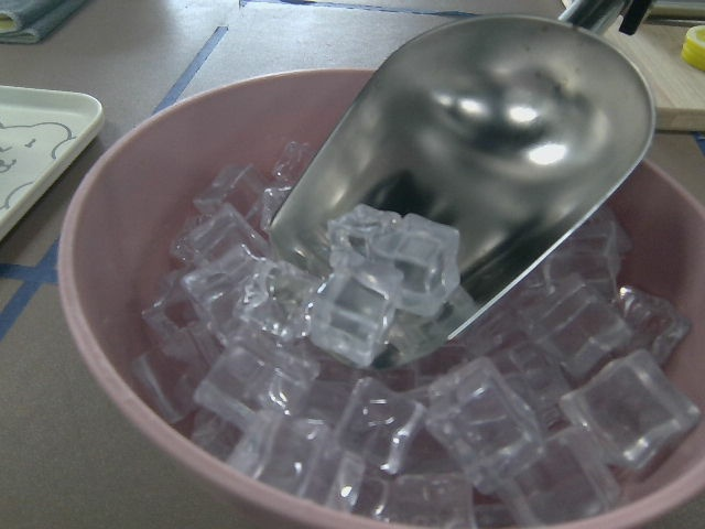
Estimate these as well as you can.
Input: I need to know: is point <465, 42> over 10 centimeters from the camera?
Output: yes
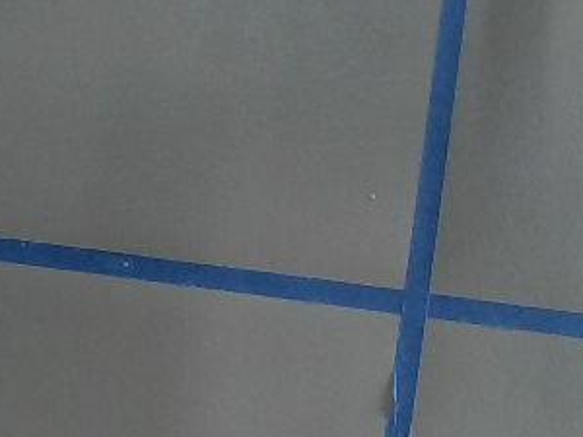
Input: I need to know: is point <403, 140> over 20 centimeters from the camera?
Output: yes
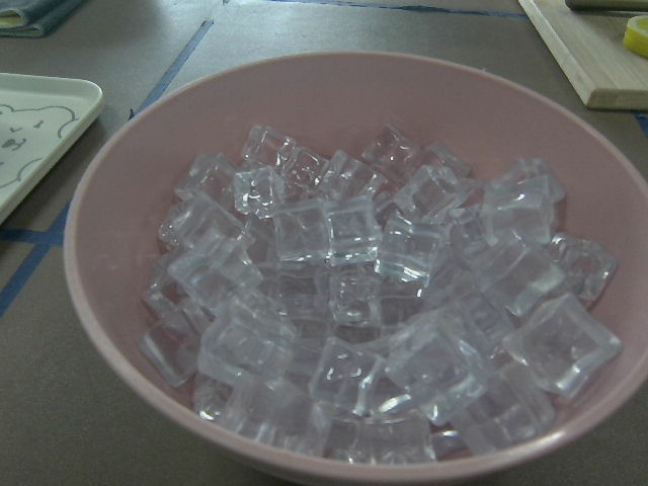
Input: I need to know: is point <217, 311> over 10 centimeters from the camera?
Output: yes
